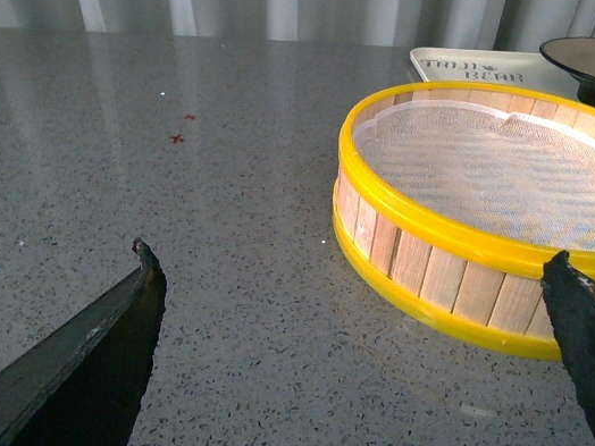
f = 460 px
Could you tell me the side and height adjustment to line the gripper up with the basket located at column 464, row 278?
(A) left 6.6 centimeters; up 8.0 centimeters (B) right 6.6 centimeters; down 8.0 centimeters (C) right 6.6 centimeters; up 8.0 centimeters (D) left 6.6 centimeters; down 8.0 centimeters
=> B
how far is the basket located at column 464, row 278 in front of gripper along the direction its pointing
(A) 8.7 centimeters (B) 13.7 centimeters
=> A
